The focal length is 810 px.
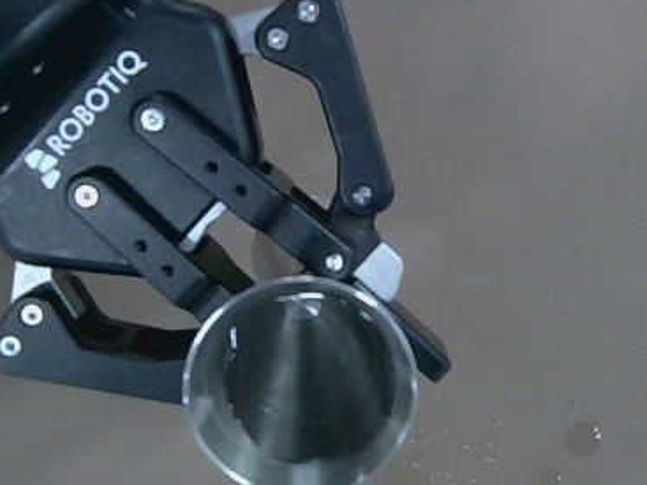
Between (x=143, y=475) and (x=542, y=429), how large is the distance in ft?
0.582

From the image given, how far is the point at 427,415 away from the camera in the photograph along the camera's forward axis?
13.85 inches

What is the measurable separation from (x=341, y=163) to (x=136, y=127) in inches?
2.05

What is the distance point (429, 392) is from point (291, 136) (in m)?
0.134

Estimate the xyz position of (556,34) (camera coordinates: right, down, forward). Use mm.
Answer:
(107, -96, 366)

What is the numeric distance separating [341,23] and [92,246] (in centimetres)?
8.6

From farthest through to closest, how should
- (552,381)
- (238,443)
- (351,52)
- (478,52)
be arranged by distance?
(478,52) > (552,381) > (351,52) > (238,443)

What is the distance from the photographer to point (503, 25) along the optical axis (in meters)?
0.372

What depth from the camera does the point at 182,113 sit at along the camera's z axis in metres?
0.208

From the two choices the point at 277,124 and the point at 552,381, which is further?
the point at 277,124

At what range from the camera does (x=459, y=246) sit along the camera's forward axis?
1.182ft

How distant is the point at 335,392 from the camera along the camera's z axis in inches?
7.48

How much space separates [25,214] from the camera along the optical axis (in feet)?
0.712

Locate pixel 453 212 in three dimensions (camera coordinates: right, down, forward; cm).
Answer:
(5.9, -1.3, 36.3)

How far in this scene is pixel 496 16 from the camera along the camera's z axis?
0.373 meters

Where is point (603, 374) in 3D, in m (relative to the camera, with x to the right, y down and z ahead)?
(0.119, 0.056, 0.339)

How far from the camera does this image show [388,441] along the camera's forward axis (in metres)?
0.176

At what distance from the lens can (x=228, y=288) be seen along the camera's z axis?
21.8 cm

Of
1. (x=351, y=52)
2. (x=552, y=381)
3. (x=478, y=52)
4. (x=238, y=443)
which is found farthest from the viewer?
(x=478, y=52)

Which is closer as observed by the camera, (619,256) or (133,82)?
(133,82)

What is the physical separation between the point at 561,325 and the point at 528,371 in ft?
0.080

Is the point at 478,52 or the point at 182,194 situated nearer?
the point at 182,194

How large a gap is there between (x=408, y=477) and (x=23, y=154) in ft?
0.704
